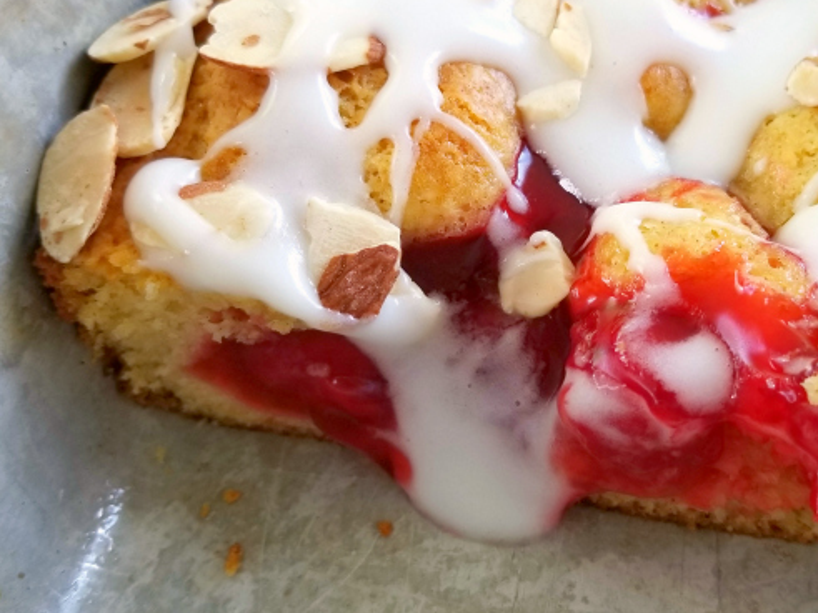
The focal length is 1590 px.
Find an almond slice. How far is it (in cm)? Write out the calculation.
Location: (77, 182)
Edges: (55, 260), (99, 105)
Apparent size = √((99 - 55)² + (260 - 105)²) = 161 px
Physical size ≈ 1.6 cm
Distance = focal length · physical size / apparent size = 1590 · 1.6 / 161 = 15.8 cm
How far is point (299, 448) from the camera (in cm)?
17.3
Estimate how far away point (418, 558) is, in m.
0.17
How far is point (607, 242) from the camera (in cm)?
15.2
